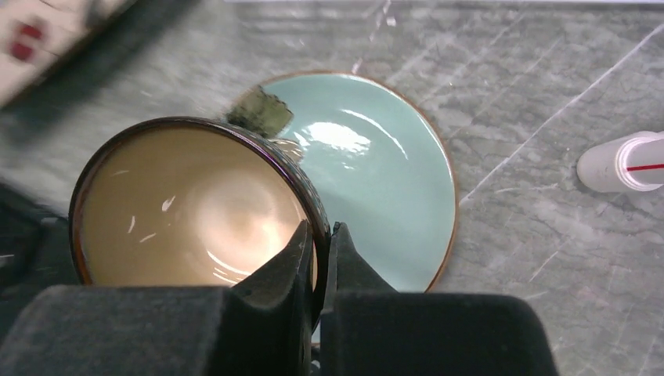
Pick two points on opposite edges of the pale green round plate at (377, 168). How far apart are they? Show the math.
Actual size ≈ 16.6 cm
Opposite edges: (322, 72), (440, 273)
Size in the image = √((440 − 322)² + (273 − 72)²) = 233 px
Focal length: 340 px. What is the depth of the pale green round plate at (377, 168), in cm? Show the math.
Depth = focal length × actual size ÷ size in the image = 340 × 16.6 ÷ 233 = 24.2 cm
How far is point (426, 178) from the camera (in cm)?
24.7
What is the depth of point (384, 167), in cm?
26.0
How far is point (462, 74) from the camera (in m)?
0.262
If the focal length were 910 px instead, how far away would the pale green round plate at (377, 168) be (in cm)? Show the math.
Depth = focal length × actual size ÷ size in the image = 910 × 16.6 ÷ 233 = 64.8 cm
